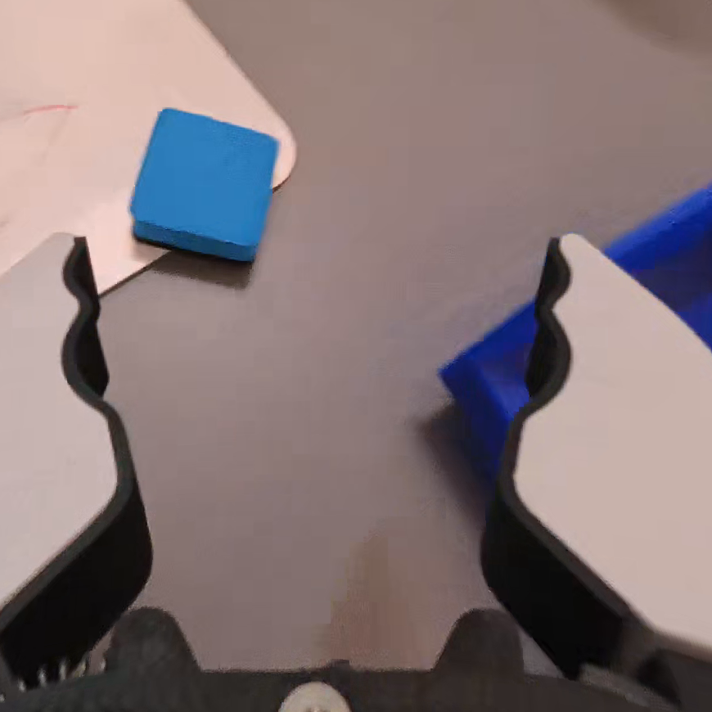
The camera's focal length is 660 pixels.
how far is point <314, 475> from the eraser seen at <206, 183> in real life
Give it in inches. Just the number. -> 4.5
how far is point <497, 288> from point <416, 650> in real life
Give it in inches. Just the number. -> 5.6
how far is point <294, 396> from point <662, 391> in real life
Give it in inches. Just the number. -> 6.9
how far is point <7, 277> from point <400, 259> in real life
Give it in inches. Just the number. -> 7.6
